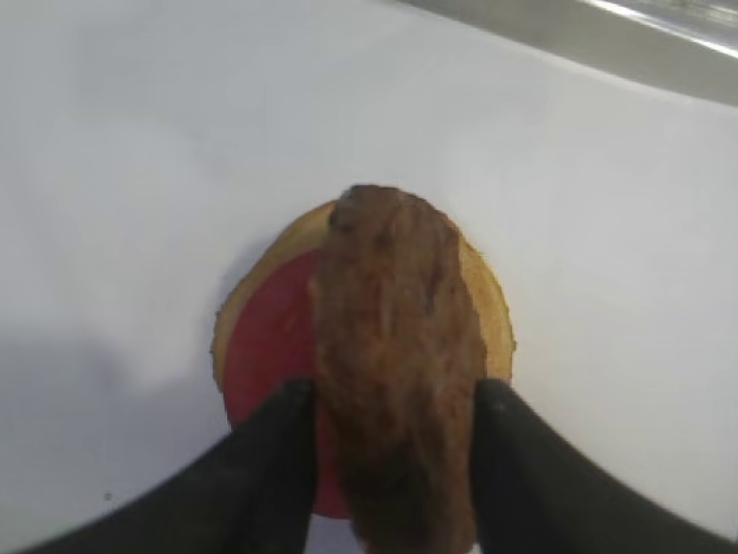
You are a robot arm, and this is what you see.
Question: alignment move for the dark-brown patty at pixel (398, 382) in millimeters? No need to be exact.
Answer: 0 millimetres to the right and 14 millimetres up.

